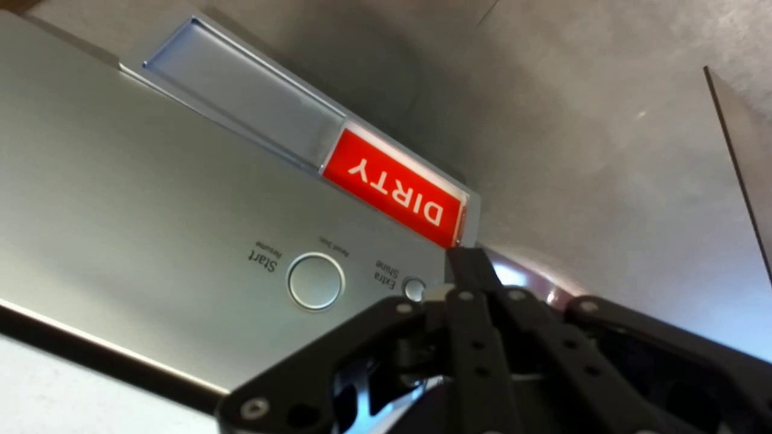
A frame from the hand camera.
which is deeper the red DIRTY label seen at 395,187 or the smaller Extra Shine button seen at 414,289 The red DIRTY label is more distant.
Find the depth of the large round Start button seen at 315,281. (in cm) 17.4cm, roughly.
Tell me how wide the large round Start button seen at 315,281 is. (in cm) Around 2.2cm, I'd say.
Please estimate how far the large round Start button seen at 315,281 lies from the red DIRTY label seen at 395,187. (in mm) Straight line: 72mm.
